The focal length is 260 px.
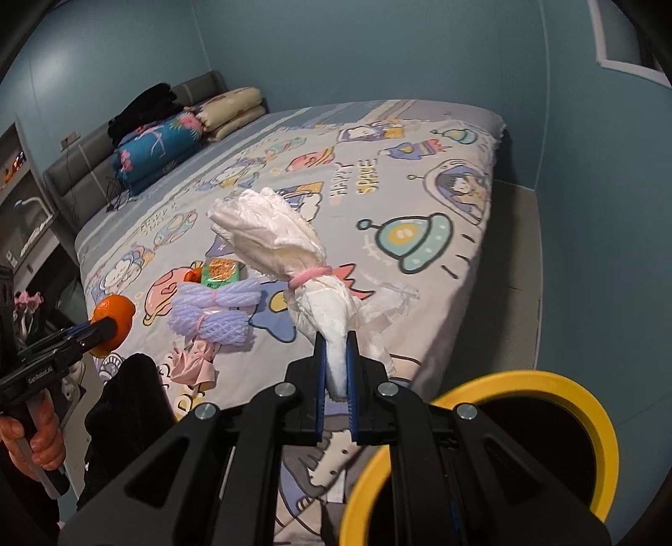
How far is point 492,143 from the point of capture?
2.376 feet

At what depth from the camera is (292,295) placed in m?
0.132

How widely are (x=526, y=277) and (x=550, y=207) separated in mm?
380

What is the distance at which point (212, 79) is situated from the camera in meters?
1.729

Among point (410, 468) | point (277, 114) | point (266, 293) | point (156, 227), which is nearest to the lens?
point (410, 468)

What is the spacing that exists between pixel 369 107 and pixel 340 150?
0.718 meters

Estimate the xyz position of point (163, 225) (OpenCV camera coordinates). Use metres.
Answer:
(-0.592, -0.165, 0.732)

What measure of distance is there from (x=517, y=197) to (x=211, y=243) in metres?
1.541

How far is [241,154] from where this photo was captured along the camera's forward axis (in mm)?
1048

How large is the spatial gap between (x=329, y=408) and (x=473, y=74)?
1616 mm

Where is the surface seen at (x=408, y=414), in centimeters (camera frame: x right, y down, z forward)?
(2.2, 4.2, 6.7)

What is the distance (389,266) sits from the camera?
0.389 meters

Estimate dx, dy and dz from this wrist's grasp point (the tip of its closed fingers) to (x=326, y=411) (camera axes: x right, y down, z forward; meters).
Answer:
(-0.011, 0.115, 0.126)

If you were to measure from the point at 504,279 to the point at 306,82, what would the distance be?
1.804 m

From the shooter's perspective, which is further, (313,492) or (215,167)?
(215,167)

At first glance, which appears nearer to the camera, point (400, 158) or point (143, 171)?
point (400, 158)

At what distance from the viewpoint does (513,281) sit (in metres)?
0.840

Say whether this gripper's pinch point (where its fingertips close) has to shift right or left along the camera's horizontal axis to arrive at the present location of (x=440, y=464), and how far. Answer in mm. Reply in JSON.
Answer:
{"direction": "right", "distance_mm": 25}

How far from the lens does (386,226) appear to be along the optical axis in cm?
45.5

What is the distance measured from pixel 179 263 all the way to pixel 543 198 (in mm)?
1570

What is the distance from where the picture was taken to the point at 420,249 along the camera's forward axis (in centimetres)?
40.1

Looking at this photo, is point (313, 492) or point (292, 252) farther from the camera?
point (313, 492)

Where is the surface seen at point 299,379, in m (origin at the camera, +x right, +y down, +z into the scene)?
(-0.013, 0.038, 0.086)

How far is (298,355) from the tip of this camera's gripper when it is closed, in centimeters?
20.7

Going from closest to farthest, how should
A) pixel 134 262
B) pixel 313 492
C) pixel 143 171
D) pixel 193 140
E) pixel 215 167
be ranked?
1. pixel 313 492
2. pixel 134 262
3. pixel 215 167
4. pixel 143 171
5. pixel 193 140

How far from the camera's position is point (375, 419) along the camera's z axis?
0.226 ft

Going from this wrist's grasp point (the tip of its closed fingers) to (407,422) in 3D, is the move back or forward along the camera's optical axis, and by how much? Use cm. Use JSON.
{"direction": "back", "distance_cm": 6.6}
